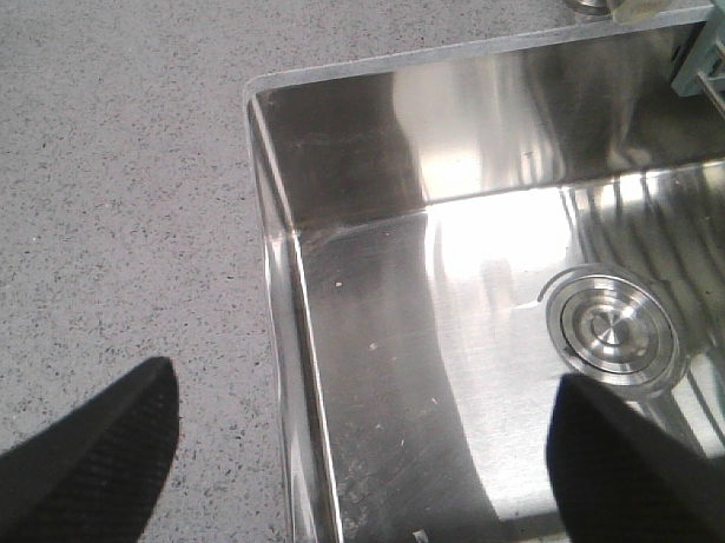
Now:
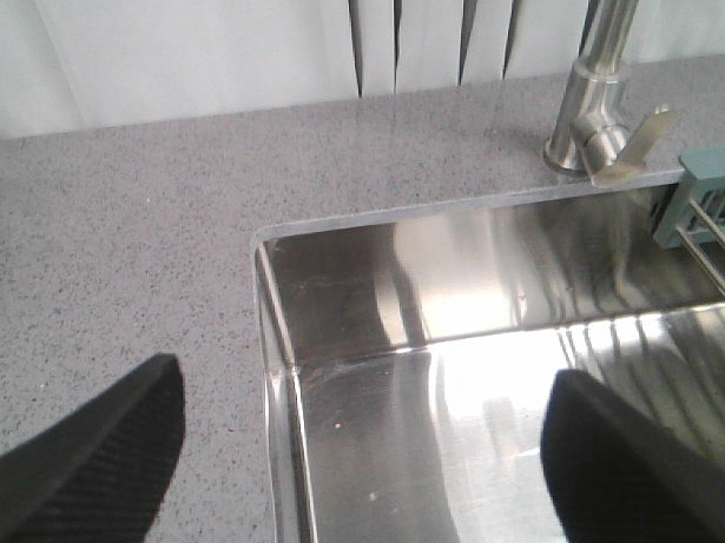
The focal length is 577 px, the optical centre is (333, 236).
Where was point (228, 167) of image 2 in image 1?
[214, 13]
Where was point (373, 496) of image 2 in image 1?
[373, 346]
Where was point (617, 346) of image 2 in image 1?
[619, 204]
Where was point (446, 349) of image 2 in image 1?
[445, 209]
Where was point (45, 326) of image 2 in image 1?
[32, 181]
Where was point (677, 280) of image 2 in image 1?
[689, 134]
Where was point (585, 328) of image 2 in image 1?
[589, 186]
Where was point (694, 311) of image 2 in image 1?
[703, 167]
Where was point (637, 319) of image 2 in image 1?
[642, 176]
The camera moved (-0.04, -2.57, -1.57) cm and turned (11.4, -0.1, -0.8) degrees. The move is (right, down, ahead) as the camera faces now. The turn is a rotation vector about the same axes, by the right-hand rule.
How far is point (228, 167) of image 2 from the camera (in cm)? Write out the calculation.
Match in image 1: (214, 13)
Lens distortion: small
Corrected for the turn = (214, 13) rotated by (-11.4, 0.1, 0.8) degrees = (224, 136)
Parallax in y = 136 - 167 = -31 px
Pixels from centre = 136 - 236 = -100 px
Depth = (focal length · move down - pixels from centre · move ahead) / parallax = (577 · (-2.57) - (-100) · (-1.57)) / (-31) = (-1482.89 - 157) / (-31) = -1639.89 / (-31) = 52.9 cm
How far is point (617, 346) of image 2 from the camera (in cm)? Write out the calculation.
Match in image 1: (619, 204)
Lens distortion: small
Corrected for the turn = (619, 204) rotated by (-11.4, 0.1, 0.8) degrees = (623, 324)
Parallax in y = 324 - 346 = -22 px
Pixels from centre = 324 - 236 = 88 px
Depth = (focal length · move down - pixels from centre · move ahead) / parallax = (577 · (-2.57) - 88 · (-1.57)) / (-22) = (-1482.89 - (-138.16)) / (-22) = -1344.73 / (-22) = 61.1 cm
